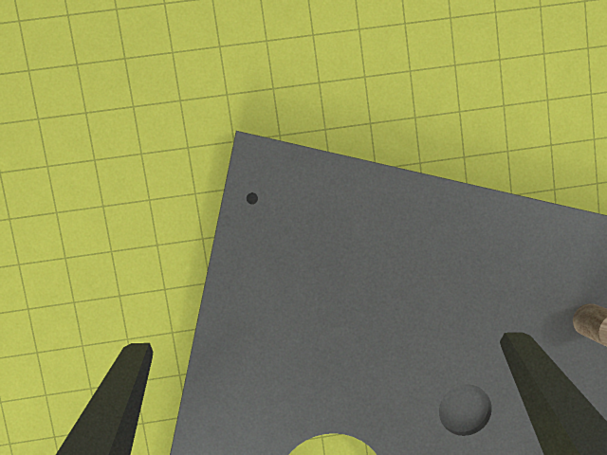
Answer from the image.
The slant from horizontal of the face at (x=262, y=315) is 0 deg.
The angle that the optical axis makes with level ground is 84 deg.
